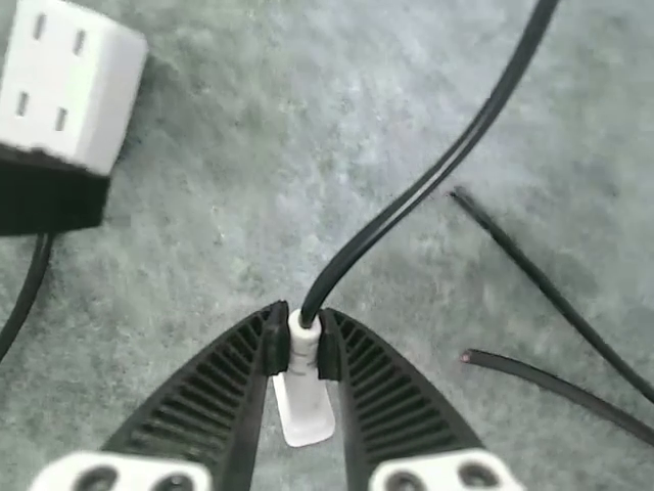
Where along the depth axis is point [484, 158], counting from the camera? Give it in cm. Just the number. 15.7
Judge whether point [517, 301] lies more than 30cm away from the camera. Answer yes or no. no
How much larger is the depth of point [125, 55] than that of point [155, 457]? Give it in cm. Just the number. 6.9
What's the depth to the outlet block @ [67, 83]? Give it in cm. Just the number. 13.8
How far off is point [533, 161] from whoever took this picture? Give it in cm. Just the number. 15.7
